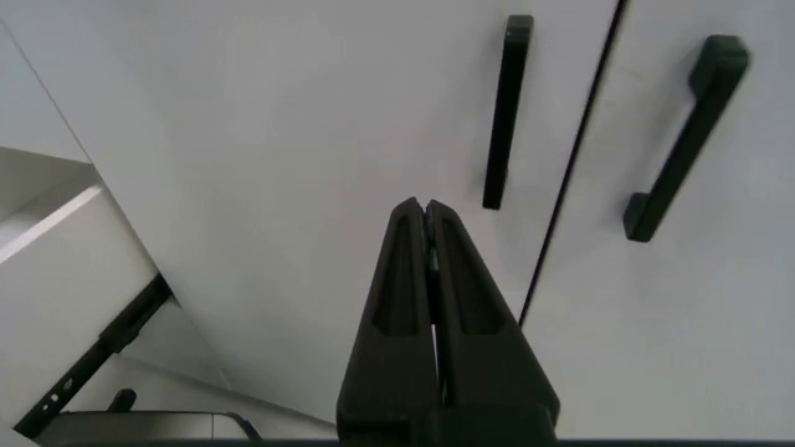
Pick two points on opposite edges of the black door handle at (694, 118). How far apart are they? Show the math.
Physical size ≈ 10.3 cm
Opposite edges: (637, 240), (734, 36)
Apparent size = √((734 - 637)² + (240 - 36)²) = 226 px
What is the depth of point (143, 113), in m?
0.296
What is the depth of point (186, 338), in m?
0.570
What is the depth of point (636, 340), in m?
0.307
